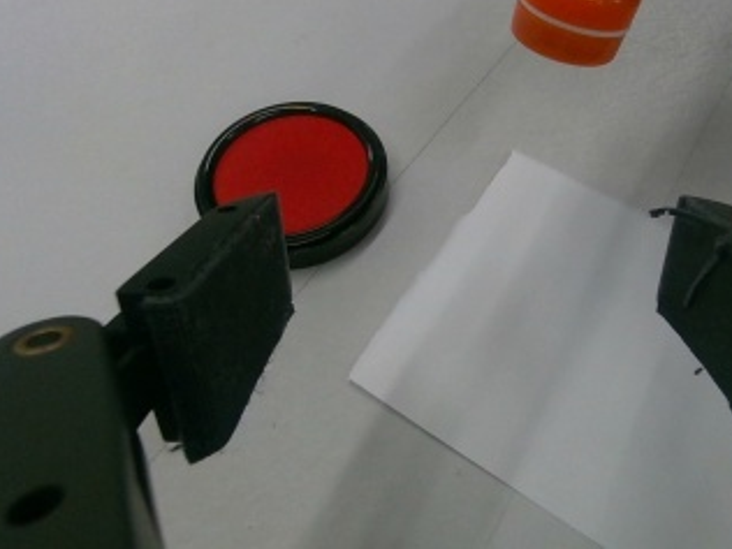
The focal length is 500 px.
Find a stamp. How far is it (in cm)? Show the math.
Pixel: (577, 24)
Endpoints: (513, 30), (626, 30)
Span in the image = 626 − 513 = 113 px
Real span ≈ 2.4 cm
Distance = focal length × real span / span in the image = 500 × 2.4 / 113 = 10.6 cm
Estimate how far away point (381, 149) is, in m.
0.19
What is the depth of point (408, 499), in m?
0.14
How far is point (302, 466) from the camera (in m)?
0.14
